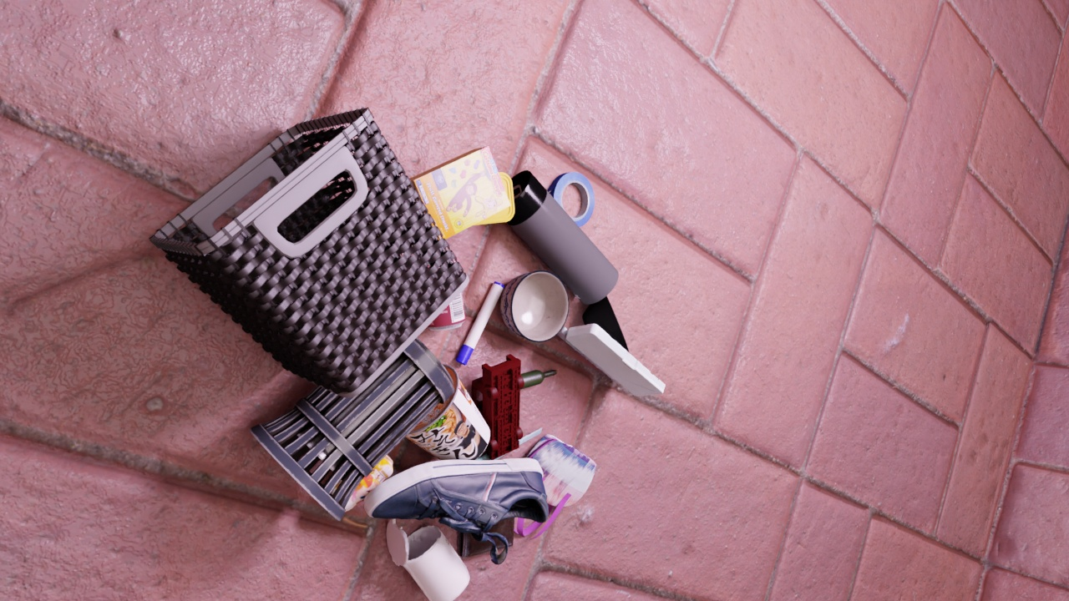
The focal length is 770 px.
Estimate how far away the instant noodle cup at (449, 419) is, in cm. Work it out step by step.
Opposite edges: (453, 369), (414, 443)
Real size across the view ≈ 12.5 cm
Size in pixels = sqrt((453 - 414)^2 + (443 - 369)^2) = 84 px
Distance = focal length * real size / size in pixels = 770 * 12.5 / 84 = 114.6 cm
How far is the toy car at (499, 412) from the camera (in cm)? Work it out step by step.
Opposite edges: (495, 364), (497, 457)
Real size across the view ≈ 14.7 cm
Size in pixels = sqrt((497 - 495)^2 + (457 - 364)^2) = 93 px
Distance = focal length * real size / size in pixels = 770 * 14.7 / 93 = 121.7 cm
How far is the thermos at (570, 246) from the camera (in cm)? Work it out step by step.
Opposite edges: (512, 178), (612, 290)
Real size across the view ≈ 24.6 cm
Size in pixels = sqrt((612 - 512)^2 + (290 - 178)^2) = 150 px
Distance = focal length * real size / size in pixels = 770 * 24.6 / 150 = 126.3 cm
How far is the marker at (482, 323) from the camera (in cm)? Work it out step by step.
Opposite edges: (500, 282), (459, 364)
Real size across the view ≈ 14.5 cm
Size in pixels = sqrt((500 - 459)^2 + (364 - 282)^2) = 92 px
Distance = focal length * real size / size in pixels = 770 * 14.5 / 92 = 121.4 cm
